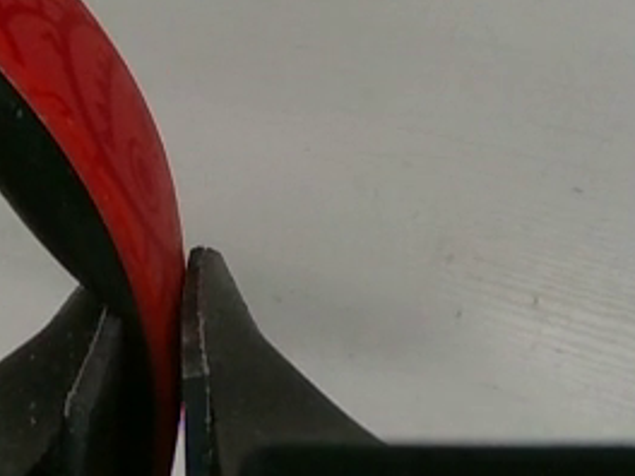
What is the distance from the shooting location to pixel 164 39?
456 mm

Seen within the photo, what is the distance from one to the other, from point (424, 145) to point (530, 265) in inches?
2.64

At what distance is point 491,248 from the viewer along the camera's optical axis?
1.304ft

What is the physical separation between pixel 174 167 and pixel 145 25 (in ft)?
0.252

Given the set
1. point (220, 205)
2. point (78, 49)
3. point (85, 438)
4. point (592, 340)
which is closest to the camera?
point (85, 438)

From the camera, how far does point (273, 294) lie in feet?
1.376

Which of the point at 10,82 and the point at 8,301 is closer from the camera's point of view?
the point at 10,82

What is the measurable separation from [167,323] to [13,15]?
0.042 m

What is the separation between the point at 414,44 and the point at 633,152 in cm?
10.2

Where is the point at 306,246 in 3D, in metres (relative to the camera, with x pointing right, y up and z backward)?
(-0.006, -0.003, -0.419)

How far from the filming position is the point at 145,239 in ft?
0.368

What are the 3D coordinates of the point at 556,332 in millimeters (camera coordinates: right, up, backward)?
(92, -37, -386)

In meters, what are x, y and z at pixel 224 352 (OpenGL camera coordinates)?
(-0.010, -0.013, -0.105)

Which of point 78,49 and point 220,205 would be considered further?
point 220,205

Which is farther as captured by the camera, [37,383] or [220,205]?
[220,205]

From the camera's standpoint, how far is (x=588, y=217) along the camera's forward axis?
0.389m

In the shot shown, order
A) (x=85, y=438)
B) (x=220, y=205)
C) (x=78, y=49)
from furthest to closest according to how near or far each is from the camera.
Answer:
(x=220, y=205) → (x=78, y=49) → (x=85, y=438)

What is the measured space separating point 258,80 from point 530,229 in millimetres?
140

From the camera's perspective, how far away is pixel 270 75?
43.7 centimetres

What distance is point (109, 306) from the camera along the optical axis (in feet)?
0.382

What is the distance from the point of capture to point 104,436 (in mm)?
103

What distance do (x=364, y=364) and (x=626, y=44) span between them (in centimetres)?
17.0

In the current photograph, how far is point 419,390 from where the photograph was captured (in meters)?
0.396
